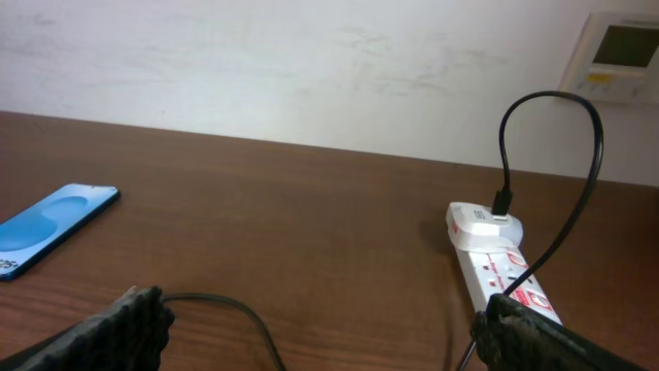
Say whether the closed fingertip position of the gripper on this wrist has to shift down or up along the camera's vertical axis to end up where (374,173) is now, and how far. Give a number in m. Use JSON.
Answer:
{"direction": "up", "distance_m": 0.053}

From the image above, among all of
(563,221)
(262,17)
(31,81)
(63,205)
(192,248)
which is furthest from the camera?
(31,81)

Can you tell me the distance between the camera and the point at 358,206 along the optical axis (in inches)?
18.28

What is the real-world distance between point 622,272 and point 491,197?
181 mm

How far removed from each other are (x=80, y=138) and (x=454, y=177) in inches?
25.62

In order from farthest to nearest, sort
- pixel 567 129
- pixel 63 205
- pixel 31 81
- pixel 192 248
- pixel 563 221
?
pixel 31 81 > pixel 567 129 > pixel 563 221 > pixel 63 205 > pixel 192 248

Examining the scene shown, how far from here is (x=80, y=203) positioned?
0.396m

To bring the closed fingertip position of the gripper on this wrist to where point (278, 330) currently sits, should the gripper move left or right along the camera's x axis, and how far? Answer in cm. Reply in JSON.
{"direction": "left", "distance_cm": 4.0}

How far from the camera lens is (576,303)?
1.110 ft

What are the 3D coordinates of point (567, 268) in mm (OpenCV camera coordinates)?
(282, 98, 387)

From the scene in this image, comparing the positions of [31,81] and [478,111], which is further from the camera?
[31,81]

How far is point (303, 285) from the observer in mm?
329

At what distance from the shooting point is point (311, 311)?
30.2cm

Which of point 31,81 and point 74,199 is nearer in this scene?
point 74,199

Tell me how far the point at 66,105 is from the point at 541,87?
865 millimetres

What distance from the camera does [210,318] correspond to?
28.6 cm

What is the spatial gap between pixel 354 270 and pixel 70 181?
407 millimetres

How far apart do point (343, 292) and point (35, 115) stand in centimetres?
70.9

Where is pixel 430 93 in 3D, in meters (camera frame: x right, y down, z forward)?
(0.179, -0.156, 0.571)

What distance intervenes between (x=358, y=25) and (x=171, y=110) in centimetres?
37.5

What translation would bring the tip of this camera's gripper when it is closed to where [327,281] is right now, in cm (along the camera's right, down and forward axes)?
(0.2, 6.3, 24.1)

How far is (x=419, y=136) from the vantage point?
1.996ft

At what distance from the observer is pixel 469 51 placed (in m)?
0.535

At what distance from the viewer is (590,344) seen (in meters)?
0.064

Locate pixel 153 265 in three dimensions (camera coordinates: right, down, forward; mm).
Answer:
(-173, 81, 334)

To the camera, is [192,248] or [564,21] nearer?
[192,248]

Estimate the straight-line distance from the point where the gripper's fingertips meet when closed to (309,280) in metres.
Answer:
0.249
